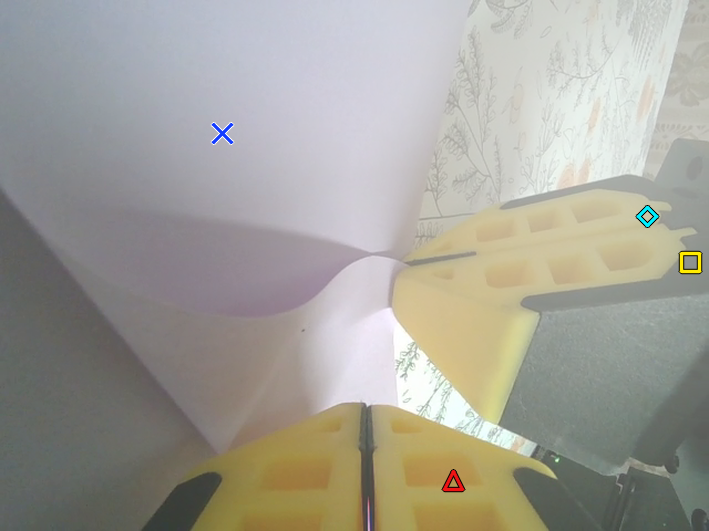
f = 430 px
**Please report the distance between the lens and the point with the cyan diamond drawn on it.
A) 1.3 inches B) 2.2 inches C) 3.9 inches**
C)

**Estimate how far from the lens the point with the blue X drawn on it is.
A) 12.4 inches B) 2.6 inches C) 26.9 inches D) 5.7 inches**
B)

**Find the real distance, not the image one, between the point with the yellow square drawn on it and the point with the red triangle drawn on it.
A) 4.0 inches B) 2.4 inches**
B)

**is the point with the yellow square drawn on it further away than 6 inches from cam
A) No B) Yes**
A)

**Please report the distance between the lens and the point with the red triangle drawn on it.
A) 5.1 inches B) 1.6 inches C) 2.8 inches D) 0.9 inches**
C)

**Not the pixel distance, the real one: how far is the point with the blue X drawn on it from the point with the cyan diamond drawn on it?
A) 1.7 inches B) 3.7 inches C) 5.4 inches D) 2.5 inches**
B)

